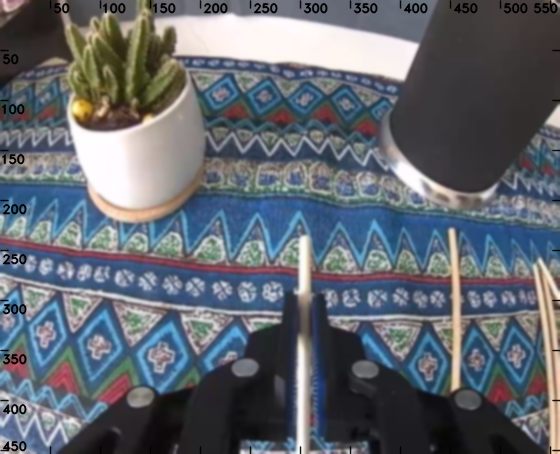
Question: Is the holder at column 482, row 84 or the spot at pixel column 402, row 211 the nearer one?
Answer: The holder at column 482, row 84

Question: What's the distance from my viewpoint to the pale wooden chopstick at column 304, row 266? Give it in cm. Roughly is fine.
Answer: Around 14 centimetres

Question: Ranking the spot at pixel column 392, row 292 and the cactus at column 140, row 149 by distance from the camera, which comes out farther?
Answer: The spot at pixel column 392, row 292

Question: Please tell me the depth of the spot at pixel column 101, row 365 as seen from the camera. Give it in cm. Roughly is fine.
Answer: Around 15 centimetres

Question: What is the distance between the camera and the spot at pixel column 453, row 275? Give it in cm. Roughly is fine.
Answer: Around 19 centimetres

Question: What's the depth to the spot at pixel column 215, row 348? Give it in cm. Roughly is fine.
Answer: Around 16 centimetres

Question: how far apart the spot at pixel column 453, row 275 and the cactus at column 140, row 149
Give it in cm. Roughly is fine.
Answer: Around 20 centimetres

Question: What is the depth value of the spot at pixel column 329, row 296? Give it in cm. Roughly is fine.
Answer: Around 18 centimetres

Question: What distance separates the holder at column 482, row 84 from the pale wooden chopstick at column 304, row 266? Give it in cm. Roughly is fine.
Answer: Around 14 centimetres

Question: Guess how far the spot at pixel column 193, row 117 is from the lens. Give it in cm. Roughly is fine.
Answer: Around 17 centimetres

